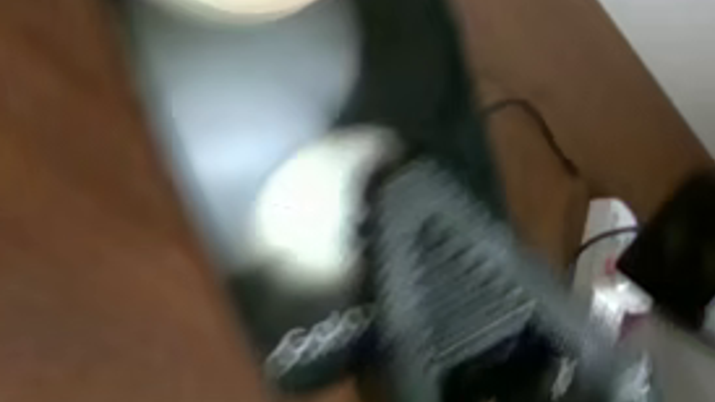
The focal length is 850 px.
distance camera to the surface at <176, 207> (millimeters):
487
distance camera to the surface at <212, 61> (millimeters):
170
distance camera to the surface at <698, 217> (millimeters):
244
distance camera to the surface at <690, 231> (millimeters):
245
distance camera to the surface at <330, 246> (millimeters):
191
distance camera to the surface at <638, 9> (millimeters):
873
